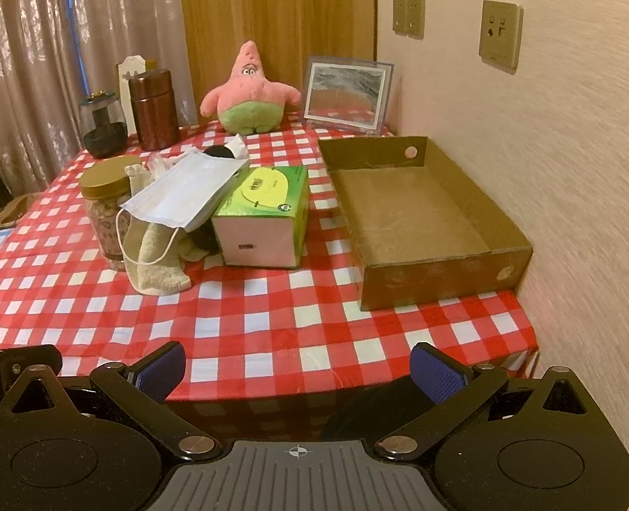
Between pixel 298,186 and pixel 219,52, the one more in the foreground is pixel 298,186.
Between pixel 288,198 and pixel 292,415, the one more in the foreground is pixel 292,415.
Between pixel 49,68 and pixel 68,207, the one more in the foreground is pixel 68,207.
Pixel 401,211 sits fifty-one centimetres from the camera.
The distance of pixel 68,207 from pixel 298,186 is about fifty centimetres.
